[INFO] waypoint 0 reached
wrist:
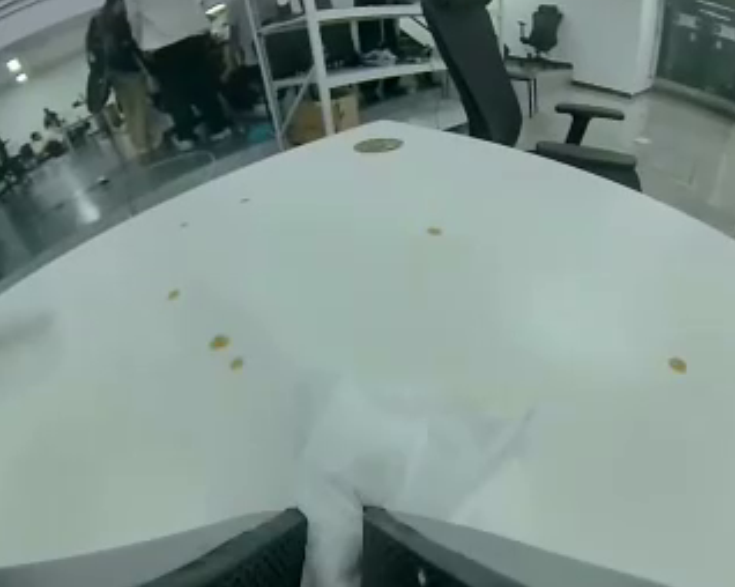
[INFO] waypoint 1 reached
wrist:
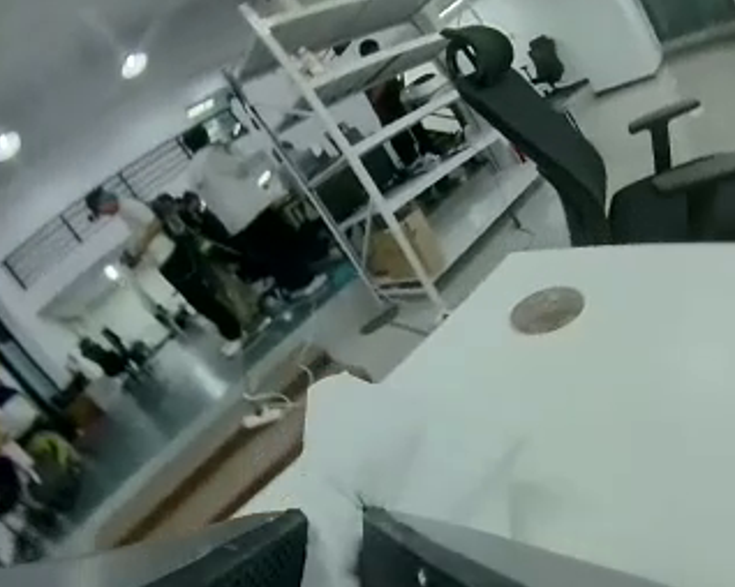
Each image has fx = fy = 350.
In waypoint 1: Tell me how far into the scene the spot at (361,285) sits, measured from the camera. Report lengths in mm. 2628
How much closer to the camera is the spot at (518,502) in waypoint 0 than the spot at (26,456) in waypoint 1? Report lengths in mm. 1532
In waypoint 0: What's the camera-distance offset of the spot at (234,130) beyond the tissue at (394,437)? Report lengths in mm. 2700
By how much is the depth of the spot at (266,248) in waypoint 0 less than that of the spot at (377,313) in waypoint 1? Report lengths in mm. 2286
